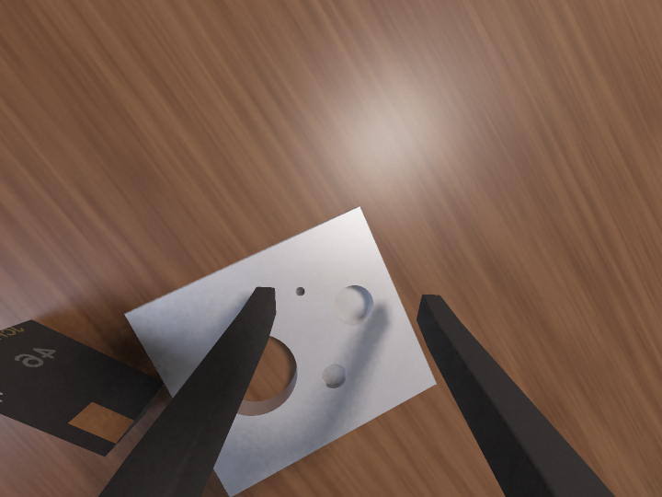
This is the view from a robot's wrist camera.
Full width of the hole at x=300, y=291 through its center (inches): 0.2
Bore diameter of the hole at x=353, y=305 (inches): 0.9
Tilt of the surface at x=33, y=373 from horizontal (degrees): 90
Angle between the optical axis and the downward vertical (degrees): 9
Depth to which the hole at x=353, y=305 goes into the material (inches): 0.3
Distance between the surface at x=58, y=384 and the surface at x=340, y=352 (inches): 4.9
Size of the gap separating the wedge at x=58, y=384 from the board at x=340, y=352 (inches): 0.3
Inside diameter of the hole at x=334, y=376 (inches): 0.5
